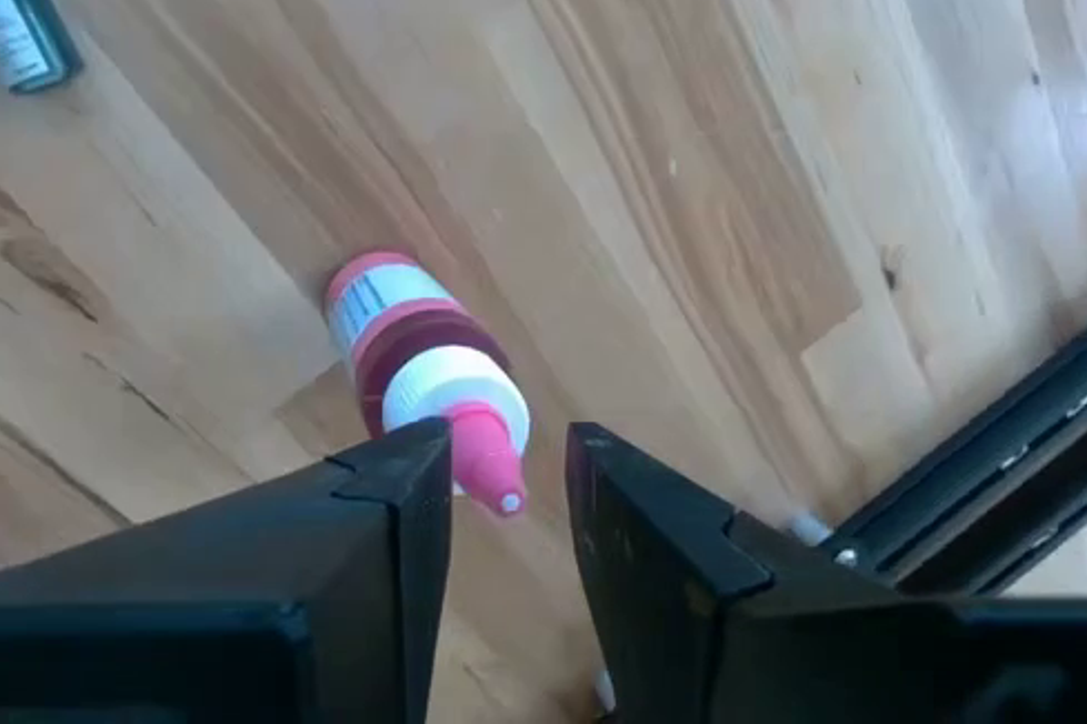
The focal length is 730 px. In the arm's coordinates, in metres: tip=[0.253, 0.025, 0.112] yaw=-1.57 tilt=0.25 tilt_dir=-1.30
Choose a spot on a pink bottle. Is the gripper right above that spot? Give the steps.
Pink bottle: at (403, 347)
Going straight down, the gripper lands at: (470, 379)
Gap right in the picture ~ -0.010 m
Gap up in the picture ~ 0.002 m
Picture right, in the arm's axes = (cos(yaw), sin(yaw)) = (cos(-1.57), sin(-1.57)) = (0.001, -1.000)
Picture up, in the arm's axes = (-sin(yaw), cos(yaw)) = (1.000, 0.001)
Move = gap right * picture right + gap up * picture up = -0.010 * (0.001, -1.000) + 0.002 * (1.000, 0.001) = (0.002, 0.010) m
Target = tip + move = (0.253, 0.025) + (0.002, 0.010) = (0.255, 0.035) m
Length of the move = sqrt(0.002**2 + 0.010**2) = 0.010 m
Lined up (within 0.02 m)? 0.010 < 0.02, so yes
